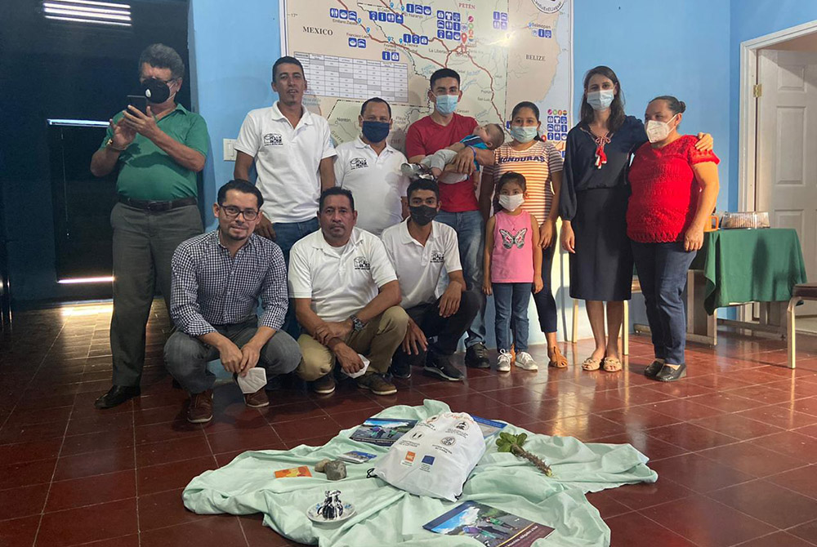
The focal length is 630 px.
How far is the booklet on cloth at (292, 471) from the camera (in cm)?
202.3
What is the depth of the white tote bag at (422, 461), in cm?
189.0
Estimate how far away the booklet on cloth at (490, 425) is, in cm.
246.7
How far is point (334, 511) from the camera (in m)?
1.72
